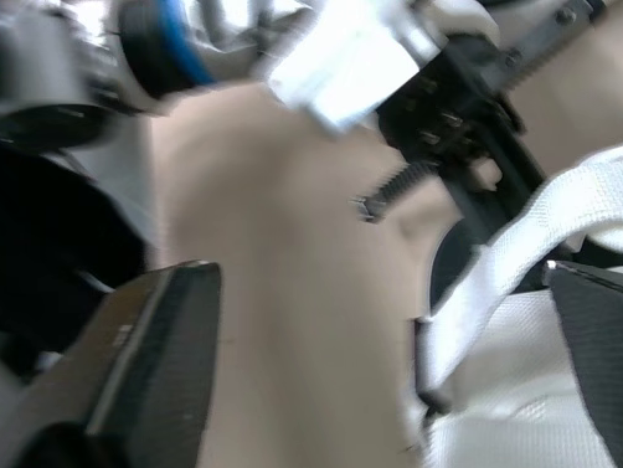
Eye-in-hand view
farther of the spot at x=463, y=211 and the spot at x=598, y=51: spot at x=598, y=51
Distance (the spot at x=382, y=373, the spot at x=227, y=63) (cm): 17.0
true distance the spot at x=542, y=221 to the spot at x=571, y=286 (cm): 3.3
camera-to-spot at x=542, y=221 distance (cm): 12.0
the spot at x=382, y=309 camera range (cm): 22.7
